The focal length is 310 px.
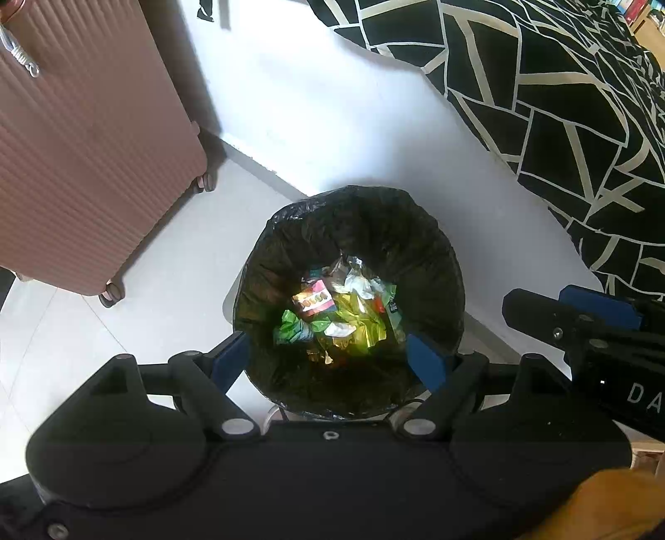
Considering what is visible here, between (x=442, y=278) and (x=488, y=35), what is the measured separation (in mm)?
309

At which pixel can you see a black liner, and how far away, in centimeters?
[357, 224], 43.7 centimeters

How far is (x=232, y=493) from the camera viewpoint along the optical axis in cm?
4.0

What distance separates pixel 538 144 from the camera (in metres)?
0.218

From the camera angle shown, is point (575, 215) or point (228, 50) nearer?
point (575, 215)

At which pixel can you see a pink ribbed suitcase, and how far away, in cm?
(82, 145), 37.3 cm

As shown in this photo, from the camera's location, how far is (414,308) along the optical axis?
442mm

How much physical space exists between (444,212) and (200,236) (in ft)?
1.970

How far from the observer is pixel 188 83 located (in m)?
0.601

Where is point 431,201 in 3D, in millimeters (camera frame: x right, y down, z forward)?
(157, -94, 461)

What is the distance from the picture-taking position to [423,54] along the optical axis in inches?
8.95

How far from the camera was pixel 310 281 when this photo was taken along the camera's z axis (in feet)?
1.648

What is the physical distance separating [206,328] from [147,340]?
174 millimetres

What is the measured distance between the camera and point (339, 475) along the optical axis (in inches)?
1.79

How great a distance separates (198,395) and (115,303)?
0.834 meters

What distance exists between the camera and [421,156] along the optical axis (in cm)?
39.5

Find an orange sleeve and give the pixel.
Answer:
[603, 498]

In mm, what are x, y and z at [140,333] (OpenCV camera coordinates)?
(-494, 187, 686)

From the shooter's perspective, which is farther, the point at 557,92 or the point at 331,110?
the point at 331,110

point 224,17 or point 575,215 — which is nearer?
point 575,215
